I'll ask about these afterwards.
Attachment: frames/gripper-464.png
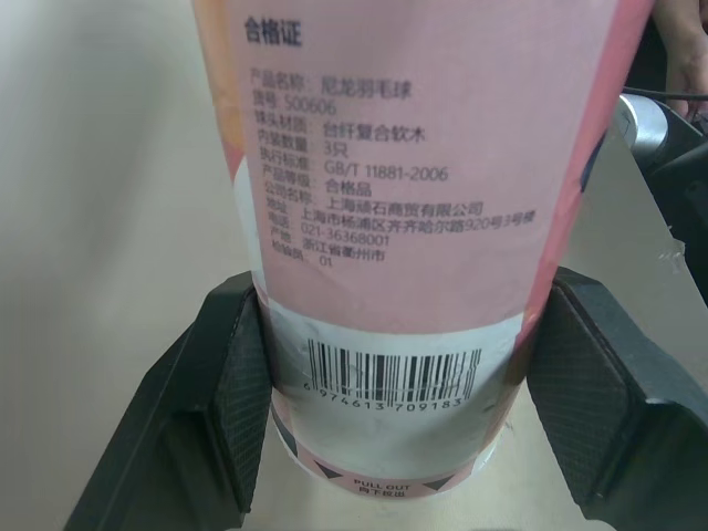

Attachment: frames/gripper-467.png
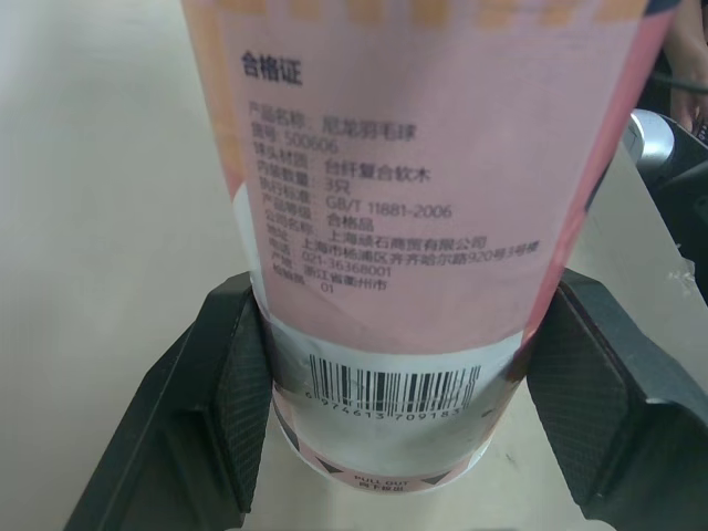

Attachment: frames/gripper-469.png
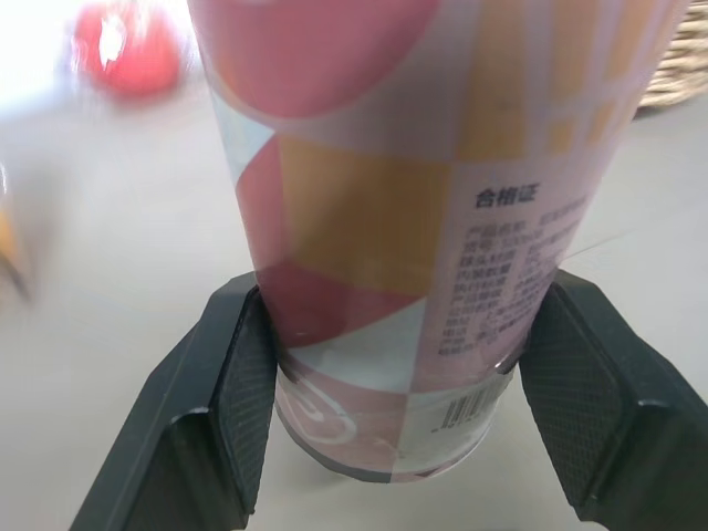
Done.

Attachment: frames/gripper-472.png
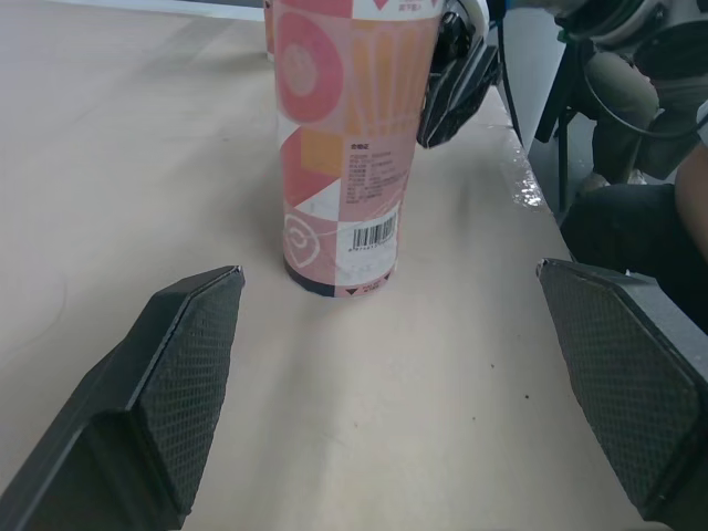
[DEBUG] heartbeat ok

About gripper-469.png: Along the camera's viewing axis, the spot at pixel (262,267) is 6.6 centimetres out.
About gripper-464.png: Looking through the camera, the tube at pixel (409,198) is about 5.4 centimetres away.
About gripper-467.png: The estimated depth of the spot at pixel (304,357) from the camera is 6.7 centimetres.
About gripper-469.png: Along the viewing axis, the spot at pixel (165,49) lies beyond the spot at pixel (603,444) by 27.6 centimetres.
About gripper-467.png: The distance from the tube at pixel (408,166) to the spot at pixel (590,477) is 5.3 centimetres.
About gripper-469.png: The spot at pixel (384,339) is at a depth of 6.2 centimetres.
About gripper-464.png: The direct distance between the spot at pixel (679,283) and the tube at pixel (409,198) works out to 13.7 centimetres.
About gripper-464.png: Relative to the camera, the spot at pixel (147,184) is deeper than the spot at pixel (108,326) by 2.7 centimetres.
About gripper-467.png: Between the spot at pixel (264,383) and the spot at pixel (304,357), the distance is 1.5 centimetres.
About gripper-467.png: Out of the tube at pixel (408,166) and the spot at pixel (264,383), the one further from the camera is the spot at pixel (264,383).
